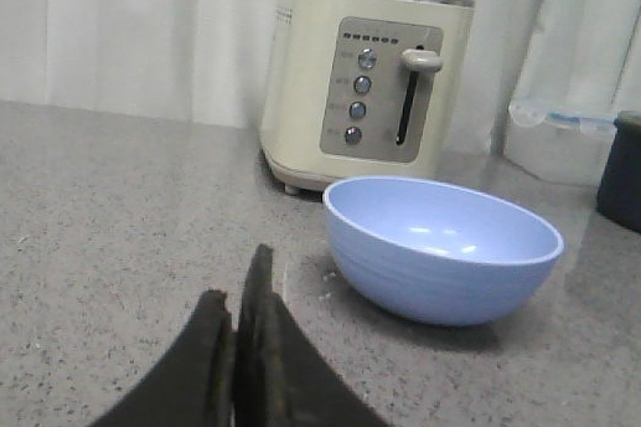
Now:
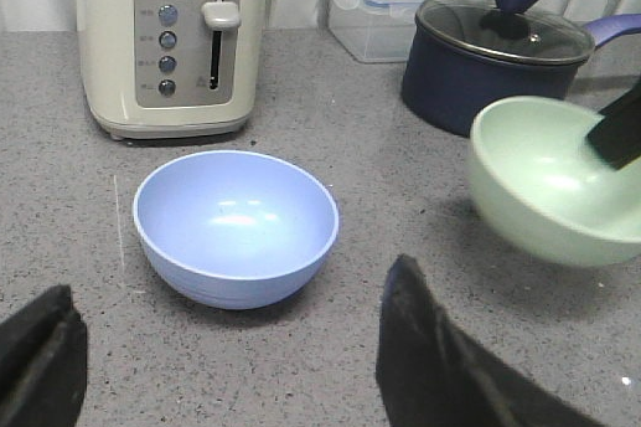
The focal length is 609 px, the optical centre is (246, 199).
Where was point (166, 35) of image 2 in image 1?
[362, 80]
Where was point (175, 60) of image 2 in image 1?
[366, 107]
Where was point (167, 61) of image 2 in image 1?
[358, 107]
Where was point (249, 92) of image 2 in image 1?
[432, 163]
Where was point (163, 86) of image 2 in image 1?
[349, 133]
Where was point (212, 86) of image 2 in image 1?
[398, 141]
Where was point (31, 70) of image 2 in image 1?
[212, 144]
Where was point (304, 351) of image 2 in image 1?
[520, 384]
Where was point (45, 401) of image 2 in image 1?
on the gripper
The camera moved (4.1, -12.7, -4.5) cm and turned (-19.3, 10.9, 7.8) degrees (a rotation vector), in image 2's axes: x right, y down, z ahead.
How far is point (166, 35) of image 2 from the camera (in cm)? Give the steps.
Match in image 1: (362, 80)
Lens distortion: small
Corrected for the turn = (362, 80) rotated by (19.3, -10.9, -7.8) degrees = (217, -162)
Shift in y = -162 - 35 = -197 px
Pixels from centre = -162 - 199 = -361 px
Depth = (focal length · move down - pixels from centre · move ahead) / shift = (609 · (-12.7) - (-361) · (-4.5)) / (-197) = (-7734.3 - 1624.5) / (-197) = -9358.8 / (-197) = 47.5 cm
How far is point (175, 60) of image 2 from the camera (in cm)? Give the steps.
Match in image 1: (366, 107)
Lens distortion: small
Corrected for the turn = (366, 107) rotated by (19.3, -10.9, -7.8) degrees = (225, -129)
Shift in y = -129 - 60 = -189 px
Pixels from centre = -129 - 199 = -328 px
Depth = (focal length · move down - pixels from centre · move ahead) / shift = (609 · (-12.7) - (-328) · (-4.5)) / (-189) = (-7734.3 - 1476) / (-189) = -9210.3 / (-189) = 48.7 cm
